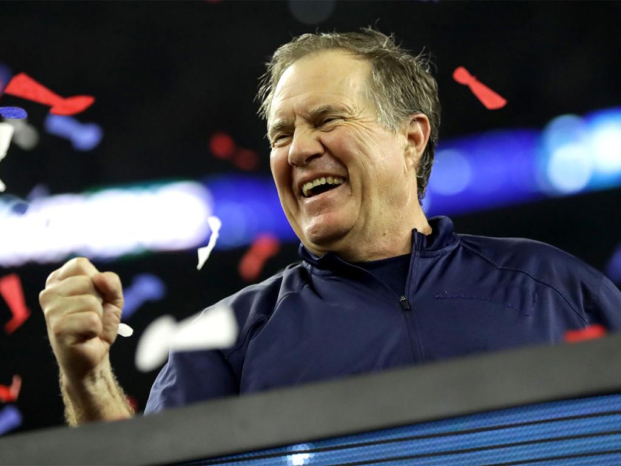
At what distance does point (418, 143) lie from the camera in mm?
3391

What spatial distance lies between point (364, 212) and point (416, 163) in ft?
1.44

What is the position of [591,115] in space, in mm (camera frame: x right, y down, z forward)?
(704, -294, 4012)

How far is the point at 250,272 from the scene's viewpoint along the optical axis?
13.2ft

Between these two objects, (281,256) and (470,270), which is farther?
(281,256)

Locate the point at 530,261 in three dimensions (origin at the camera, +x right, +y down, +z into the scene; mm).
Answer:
(384, 49, 2789)

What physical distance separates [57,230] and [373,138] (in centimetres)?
144

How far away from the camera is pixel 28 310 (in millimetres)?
4172

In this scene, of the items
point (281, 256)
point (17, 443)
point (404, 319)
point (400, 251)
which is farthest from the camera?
point (281, 256)

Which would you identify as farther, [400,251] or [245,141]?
[245,141]

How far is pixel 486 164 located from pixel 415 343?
5.30ft

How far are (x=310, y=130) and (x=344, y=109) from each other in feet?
0.34

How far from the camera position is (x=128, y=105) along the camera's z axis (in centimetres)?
427

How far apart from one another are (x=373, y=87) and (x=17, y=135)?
1.37 m

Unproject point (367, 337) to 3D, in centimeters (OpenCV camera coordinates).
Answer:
(9, 17, 253)

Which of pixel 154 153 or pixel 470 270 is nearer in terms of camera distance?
pixel 470 270

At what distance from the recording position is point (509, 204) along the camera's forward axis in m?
3.91

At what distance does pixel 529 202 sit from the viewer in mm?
3912

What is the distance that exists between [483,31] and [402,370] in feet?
10.7

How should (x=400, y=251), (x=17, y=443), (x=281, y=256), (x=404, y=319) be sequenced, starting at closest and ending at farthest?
(x=17, y=443)
(x=404, y=319)
(x=400, y=251)
(x=281, y=256)

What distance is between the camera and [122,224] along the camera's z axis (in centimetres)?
439

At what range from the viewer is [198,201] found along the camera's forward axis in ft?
13.8

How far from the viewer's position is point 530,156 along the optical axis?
3.96 meters
